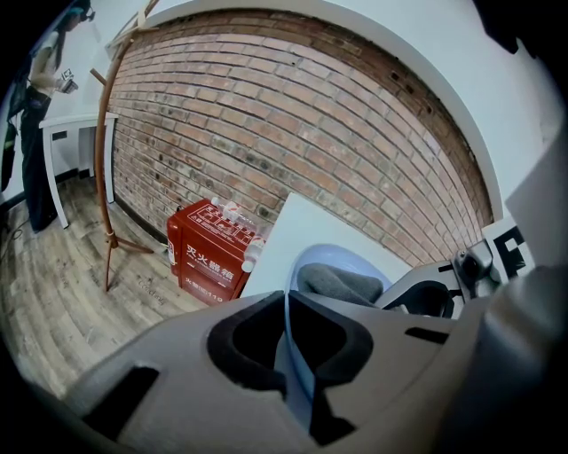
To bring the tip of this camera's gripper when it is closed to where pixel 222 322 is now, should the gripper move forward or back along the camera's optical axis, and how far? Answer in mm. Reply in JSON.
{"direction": "back", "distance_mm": 53}

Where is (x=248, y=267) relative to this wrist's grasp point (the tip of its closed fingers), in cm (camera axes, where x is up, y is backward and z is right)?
(-7.5, -28.3, -11.5)

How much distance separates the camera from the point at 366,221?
1.701 feet

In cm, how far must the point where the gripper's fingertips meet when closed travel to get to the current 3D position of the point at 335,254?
11.0

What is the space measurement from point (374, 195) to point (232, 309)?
1.918 ft

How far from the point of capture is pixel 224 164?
0.499 meters

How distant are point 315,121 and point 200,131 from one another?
0.472 metres

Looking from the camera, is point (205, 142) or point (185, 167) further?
point (185, 167)

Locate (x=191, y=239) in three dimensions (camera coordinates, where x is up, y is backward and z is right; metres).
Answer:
(-0.053, -0.436, -0.342)

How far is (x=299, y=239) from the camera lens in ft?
0.841

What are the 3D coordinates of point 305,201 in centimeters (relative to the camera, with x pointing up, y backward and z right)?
(8.9, -49.1, 8.2)

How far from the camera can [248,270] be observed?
0.395 m

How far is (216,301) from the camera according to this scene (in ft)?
1.948

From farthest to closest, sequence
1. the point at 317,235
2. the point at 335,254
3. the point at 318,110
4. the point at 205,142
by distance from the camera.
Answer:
the point at 205,142, the point at 318,110, the point at 317,235, the point at 335,254

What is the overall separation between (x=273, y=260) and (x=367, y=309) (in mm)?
135

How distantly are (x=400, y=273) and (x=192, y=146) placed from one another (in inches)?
41.17

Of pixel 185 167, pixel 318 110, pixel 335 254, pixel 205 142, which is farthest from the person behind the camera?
pixel 185 167

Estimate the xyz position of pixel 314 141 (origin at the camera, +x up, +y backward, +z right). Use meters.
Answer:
(0.298, -0.422, 0.109)

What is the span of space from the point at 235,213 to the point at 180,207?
407mm

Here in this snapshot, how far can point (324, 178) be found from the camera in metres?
0.473

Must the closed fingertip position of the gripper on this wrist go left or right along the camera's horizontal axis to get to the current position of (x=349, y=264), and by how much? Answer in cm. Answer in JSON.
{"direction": "right", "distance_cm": 9.8}

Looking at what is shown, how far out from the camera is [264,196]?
0.535 meters

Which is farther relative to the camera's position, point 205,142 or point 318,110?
point 205,142

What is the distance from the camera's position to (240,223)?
0.521m

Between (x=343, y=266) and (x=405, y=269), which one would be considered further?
(x=405, y=269)

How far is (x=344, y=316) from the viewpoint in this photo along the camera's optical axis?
2.38 inches

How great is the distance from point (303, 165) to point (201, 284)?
69.6 centimetres
